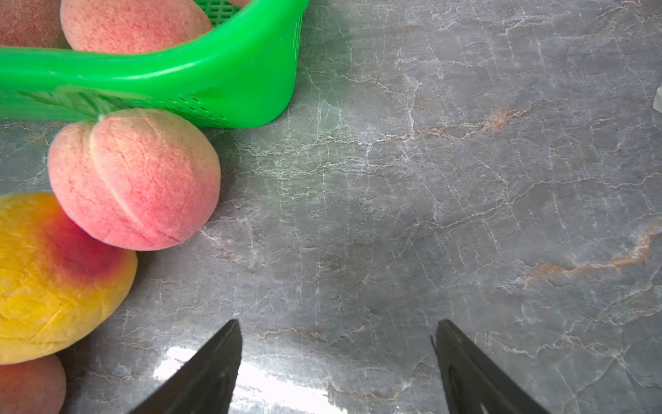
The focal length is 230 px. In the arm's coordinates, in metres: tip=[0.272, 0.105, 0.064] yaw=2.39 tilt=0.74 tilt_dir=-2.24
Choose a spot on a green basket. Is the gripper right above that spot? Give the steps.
Green basket: at (221, 79)
Spot straight below the gripper: (342, 312)
Offset right in the image ≈ -0.042 m
Offset up in the image ≈ 0.088 m
Image right, in the arm's axes = (cos(yaw), sin(yaw)) = (cos(2.39), sin(2.39)) = (-0.731, 0.683)
Image up, in the arm's axes = (-sin(yaw), cos(yaw)) = (-0.683, -0.731)
Move = offset right × image right + offset up × image up = -0.042 × (-0.731, 0.683) + 0.088 × (-0.683, -0.731) = (-0.029, -0.093) m
Target = tip + move = (0.272, 0.105) + (-0.029, -0.093) = (0.243, 0.012) m
Distance to move = √((-0.029)² + (-0.093)²) = 0.097 m
Lined up (within 0.02 m)? 0.097 ≥ 0.02, so no
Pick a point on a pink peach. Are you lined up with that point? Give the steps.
Pink peach: at (134, 168)
Spot straight below the gripper: (342, 312)
Offset right in the image ≈ -0.096 m
Offset up in the image ≈ 0.066 m
Image right, in the arm's axes = (cos(yaw), sin(yaw)) = (cos(2.39), sin(2.39)) = (-0.731, 0.683)
Image up, in the arm's axes = (-sin(yaw), cos(yaw)) = (-0.683, -0.731)
Move = offset right × image right + offset up × image up = -0.096 × (-0.731, 0.683) + 0.066 × (-0.683, -0.731) = (0.025, -0.114) m
Target = tip + move = (0.272, 0.105) + (0.025, -0.114) = (0.297, -0.009) m
Distance to move = √(0.025² + (-0.114)²) = 0.117 m
Lined up (within 0.02 m)? 0.117 ≥ 0.02, so no
